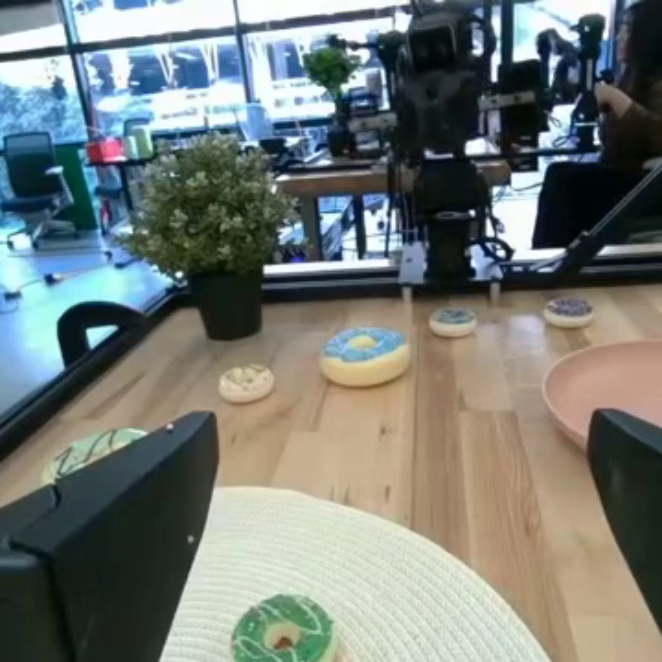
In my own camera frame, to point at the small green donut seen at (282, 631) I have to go down.
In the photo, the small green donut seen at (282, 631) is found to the left of the gripper.
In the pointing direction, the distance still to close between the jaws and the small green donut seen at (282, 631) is 115 millimeters.
